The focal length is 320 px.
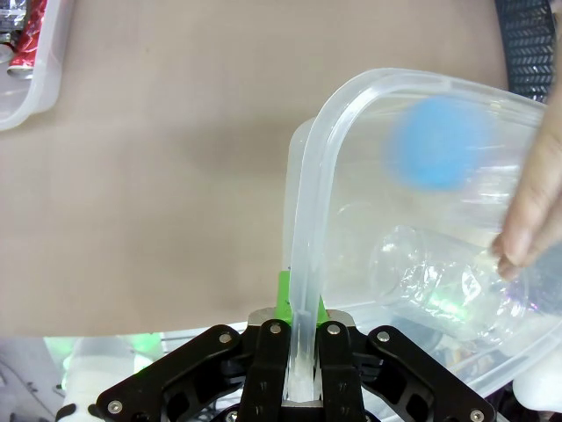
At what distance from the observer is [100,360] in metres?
0.44

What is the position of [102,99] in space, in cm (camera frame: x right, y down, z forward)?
(-19.5, -12.6, 29.4)

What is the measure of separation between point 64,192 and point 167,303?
0.18m

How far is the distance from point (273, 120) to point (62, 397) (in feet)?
6.10

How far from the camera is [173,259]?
362 millimetres

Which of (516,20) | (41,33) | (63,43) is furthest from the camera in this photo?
(516,20)

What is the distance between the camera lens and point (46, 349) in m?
1.17

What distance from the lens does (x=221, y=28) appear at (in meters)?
0.31

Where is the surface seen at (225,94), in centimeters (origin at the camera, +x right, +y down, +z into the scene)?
(-6.2, -13.4, 33.3)

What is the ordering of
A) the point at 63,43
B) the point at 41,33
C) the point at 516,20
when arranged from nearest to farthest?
the point at 41,33
the point at 63,43
the point at 516,20

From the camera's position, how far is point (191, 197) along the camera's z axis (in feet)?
1.15

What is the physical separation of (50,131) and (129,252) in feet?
0.56

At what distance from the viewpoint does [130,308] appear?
36.0 centimetres

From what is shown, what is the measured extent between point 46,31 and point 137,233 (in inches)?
9.45

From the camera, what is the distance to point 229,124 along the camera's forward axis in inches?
13.51

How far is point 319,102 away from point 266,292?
249mm

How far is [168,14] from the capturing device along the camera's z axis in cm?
28.9

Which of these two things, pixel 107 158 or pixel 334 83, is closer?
pixel 107 158

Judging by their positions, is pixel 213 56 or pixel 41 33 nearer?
pixel 41 33

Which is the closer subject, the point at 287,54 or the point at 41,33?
the point at 41,33

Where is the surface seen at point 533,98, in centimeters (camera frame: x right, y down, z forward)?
(43.3, -20.0, 39.6)

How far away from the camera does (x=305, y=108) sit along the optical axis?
36.3cm

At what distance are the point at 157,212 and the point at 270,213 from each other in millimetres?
133
